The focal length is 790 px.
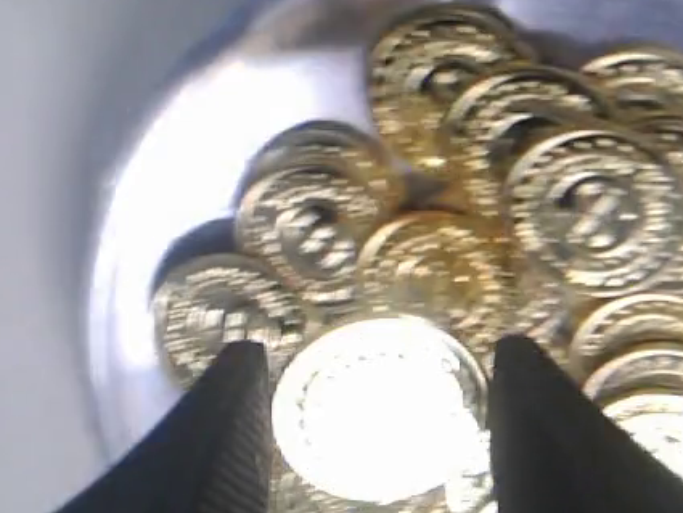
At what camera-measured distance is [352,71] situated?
0.153 meters

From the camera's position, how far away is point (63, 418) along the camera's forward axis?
214 mm

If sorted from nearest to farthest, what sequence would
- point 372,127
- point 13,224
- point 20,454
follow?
point 372,127 → point 13,224 → point 20,454

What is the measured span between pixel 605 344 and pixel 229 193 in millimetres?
83

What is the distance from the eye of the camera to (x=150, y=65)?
168 mm

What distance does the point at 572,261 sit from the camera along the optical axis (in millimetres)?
154

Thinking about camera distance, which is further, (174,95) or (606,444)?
(174,95)

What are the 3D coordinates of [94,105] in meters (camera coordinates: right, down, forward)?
(-0.054, -0.033, 0.175)

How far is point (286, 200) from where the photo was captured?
0.163m

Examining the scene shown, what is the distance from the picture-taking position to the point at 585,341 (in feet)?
0.530

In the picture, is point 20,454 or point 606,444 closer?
point 606,444

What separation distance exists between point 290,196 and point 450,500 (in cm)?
7.2

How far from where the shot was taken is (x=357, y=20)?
0.488 feet

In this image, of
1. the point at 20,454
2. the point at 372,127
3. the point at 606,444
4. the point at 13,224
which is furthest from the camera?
the point at 20,454

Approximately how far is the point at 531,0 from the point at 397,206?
48 millimetres

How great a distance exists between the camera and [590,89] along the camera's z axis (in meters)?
0.143

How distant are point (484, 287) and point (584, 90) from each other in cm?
4.3

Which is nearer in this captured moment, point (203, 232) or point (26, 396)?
point (203, 232)

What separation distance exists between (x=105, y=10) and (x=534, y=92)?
3.56 inches

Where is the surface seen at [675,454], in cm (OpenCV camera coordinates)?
(6.7, 3.9, 16.2)

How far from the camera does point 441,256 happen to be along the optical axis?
158mm

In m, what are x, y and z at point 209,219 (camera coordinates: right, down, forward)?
(-0.028, -0.008, 0.172)

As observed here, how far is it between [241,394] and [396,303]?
6.7cm
